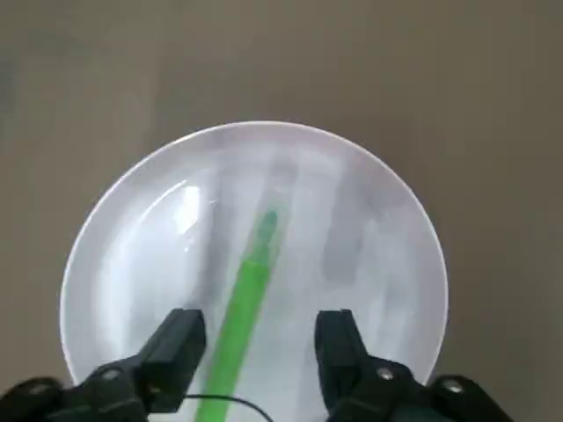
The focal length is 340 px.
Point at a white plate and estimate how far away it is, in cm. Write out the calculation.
Pixel: (159, 245)
Edges: (79, 232), (446, 302)
Size in pixels = sqrt((446 - 79)^2 + (302 - 232)^2) = 374 px
Physical size ≈ 17.7 cm
Distance from the camera = focal length * physical size / size in pixels = 340 * 17.7 / 374 = 16.1 cm
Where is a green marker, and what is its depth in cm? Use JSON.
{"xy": [252, 277], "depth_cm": 17.1}
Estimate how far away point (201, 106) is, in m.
0.162
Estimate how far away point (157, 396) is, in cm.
10.1
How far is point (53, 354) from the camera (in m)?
0.170
